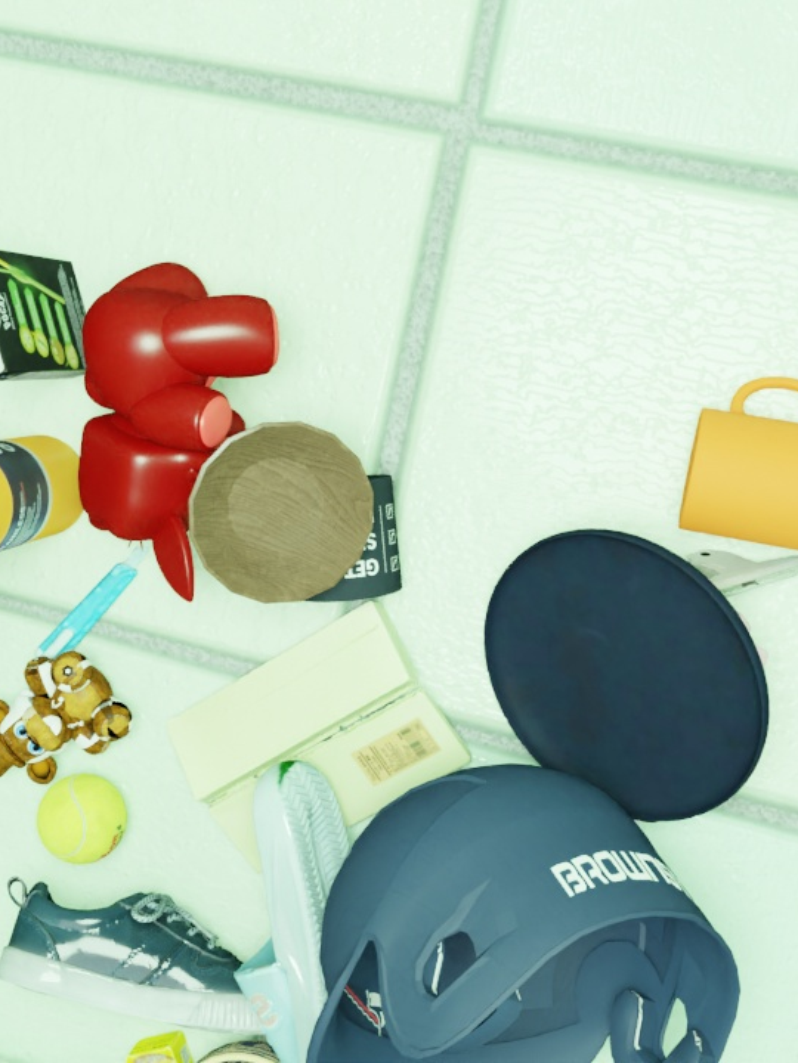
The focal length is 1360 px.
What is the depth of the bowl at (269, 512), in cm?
85.2
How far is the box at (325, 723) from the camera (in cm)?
95.4
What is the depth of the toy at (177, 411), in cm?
90.7
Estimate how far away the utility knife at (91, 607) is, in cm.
99.5
